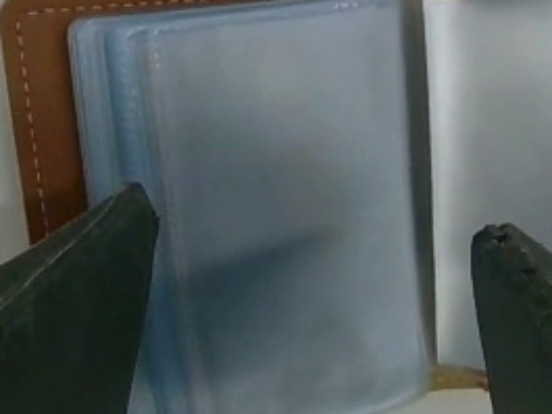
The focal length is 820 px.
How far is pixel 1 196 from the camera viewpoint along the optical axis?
0.543 ft

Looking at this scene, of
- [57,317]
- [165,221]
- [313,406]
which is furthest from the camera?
[313,406]

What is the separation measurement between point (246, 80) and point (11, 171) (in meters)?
0.050

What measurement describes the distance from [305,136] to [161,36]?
36 mm

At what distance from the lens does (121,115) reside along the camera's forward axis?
15.5 cm

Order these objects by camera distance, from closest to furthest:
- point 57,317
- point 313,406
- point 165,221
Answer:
point 57,317 → point 165,221 → point 313,406

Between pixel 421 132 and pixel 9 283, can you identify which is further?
pixel 421 132

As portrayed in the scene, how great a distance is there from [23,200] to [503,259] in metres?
0.094

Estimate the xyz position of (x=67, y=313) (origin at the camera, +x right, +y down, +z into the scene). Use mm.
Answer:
(-28, 14, 113)

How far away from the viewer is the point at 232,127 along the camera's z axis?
0.542 ft

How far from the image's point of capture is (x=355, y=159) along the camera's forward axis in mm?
175

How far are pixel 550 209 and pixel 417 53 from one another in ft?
0.160

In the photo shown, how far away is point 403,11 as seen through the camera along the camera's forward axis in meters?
0.170

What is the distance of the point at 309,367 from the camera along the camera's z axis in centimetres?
18.3

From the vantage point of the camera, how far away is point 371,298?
0.603ft

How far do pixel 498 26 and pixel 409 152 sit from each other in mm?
34

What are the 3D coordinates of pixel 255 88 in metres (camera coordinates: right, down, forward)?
(-0.004, -0.024, 0.165)

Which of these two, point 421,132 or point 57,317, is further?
point 421,132

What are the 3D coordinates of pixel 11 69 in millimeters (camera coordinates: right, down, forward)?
(-50, -26, 157)

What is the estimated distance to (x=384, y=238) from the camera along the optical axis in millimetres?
182

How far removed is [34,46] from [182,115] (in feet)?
0.100

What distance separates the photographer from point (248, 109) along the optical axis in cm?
16.5
